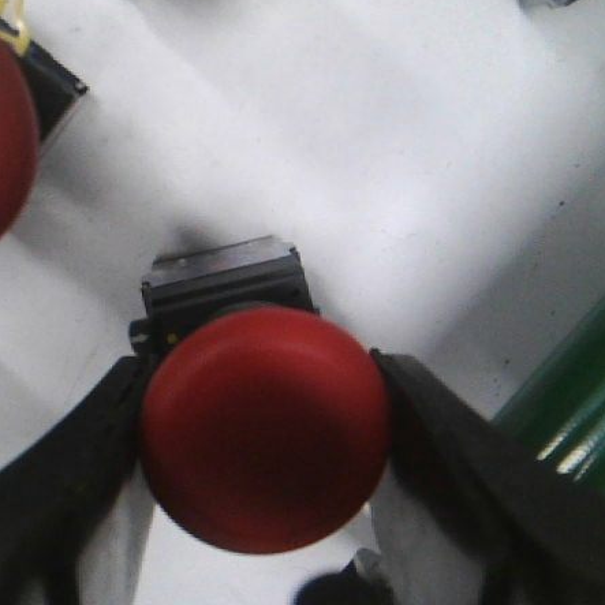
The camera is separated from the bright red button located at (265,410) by 10.0cm.
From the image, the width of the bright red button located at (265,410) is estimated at 3.8cm.
